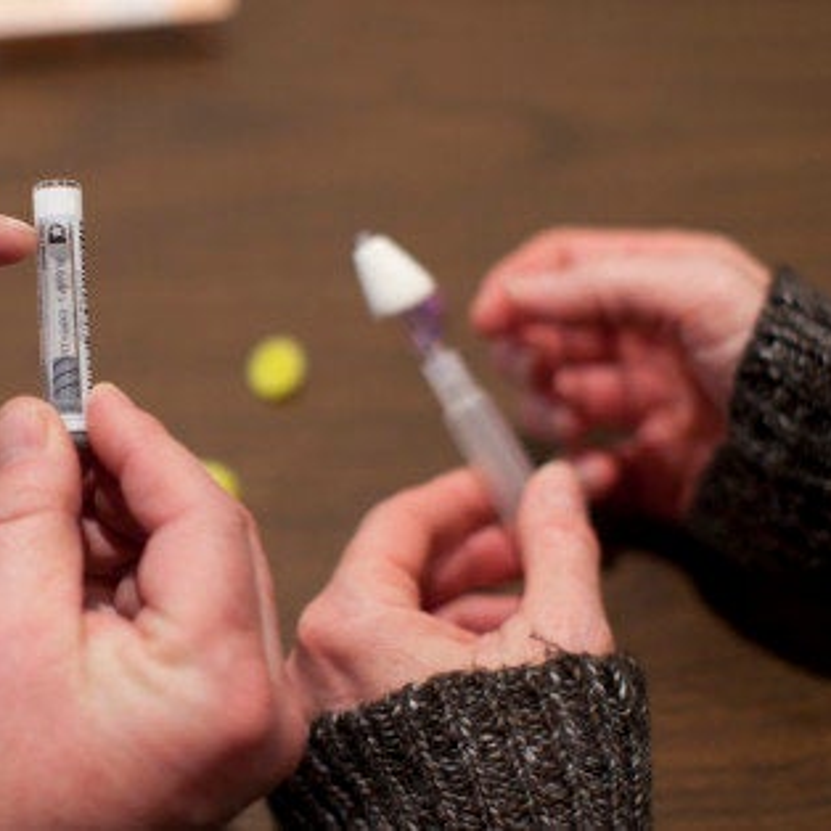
The prefilled syringe at (x=443, y=366) is at a depth of 0.618 meters.
